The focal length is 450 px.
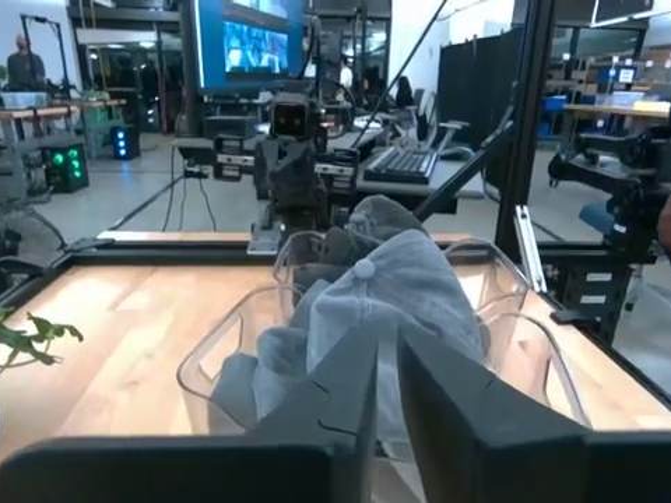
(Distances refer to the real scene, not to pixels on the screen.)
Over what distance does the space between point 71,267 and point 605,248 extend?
938 mm

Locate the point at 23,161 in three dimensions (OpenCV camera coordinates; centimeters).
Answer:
(-294.6, -84.9, 425.0)

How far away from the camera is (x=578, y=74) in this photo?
205.01 inches

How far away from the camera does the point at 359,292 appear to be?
0.346m

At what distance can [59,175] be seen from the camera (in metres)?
4.633

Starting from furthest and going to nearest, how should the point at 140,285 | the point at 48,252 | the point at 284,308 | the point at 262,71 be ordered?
1. the point at 48,252
2. the point at 262,71
3. the point at 140,285
4. the point at 284,308

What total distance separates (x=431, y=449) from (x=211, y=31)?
1.180 metres

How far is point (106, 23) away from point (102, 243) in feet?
17.300

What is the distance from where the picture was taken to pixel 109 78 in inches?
200.00

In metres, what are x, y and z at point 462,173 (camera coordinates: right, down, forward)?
(0.208, -0.127, 0.743)

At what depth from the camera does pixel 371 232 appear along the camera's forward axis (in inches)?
19.08

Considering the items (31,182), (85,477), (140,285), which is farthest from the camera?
(31,182)

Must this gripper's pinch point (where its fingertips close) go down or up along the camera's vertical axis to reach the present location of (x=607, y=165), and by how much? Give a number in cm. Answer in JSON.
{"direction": "up", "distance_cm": 18.1}

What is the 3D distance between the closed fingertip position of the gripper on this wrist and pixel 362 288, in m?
0.241

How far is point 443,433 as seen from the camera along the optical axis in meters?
0.071

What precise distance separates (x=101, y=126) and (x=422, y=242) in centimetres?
575.7

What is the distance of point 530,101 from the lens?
0.700m

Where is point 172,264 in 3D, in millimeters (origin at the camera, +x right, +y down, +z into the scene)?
(-270, 22, 752)

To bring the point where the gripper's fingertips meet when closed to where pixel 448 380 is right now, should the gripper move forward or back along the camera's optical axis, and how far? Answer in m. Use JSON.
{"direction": "back", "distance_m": 0.036}

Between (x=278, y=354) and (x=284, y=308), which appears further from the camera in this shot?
(x=284, y=308)

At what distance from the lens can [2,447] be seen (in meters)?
0.369

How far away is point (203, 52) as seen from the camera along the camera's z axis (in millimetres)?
1054

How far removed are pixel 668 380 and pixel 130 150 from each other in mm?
5410

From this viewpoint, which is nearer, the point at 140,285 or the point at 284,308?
the point at 284,308

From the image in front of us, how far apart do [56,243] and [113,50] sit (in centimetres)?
352.9

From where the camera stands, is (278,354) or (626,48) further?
(626,48)

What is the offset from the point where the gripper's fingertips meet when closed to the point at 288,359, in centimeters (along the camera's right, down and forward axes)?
(-4.2, 5.2, 19.1)
